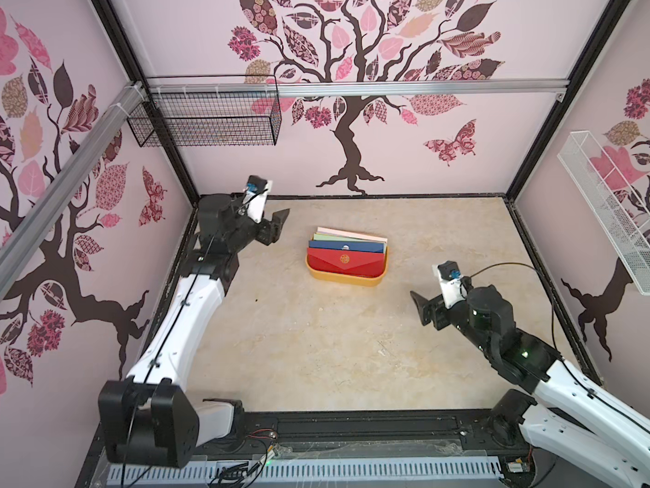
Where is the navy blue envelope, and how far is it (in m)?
(361, 246), 0.985 m
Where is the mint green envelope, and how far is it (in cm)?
(318, 236), 102.6 cm
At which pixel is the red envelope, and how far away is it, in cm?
(336, 261), 94.8 cm
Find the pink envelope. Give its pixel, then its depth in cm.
(336, 233), 104.8 cm
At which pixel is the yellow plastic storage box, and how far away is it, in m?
(323, 275), 0.959 m
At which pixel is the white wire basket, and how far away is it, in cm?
(638, 245), 76.0 cm
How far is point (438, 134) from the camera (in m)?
1.09
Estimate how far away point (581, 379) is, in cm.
50.9
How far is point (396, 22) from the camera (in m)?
0.84
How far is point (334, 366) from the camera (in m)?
0.86
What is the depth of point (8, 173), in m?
0.57
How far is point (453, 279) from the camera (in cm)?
64.6
